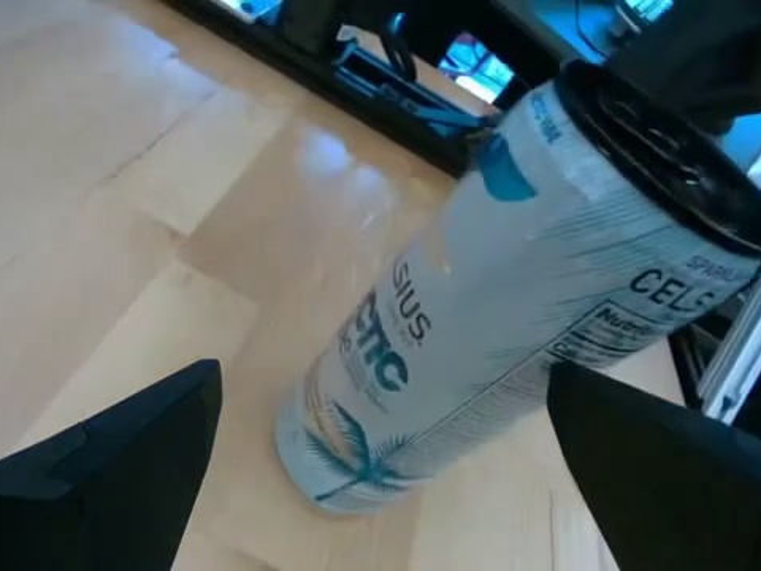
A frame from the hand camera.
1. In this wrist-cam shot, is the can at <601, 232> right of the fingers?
Yep
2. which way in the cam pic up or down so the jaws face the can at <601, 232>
up
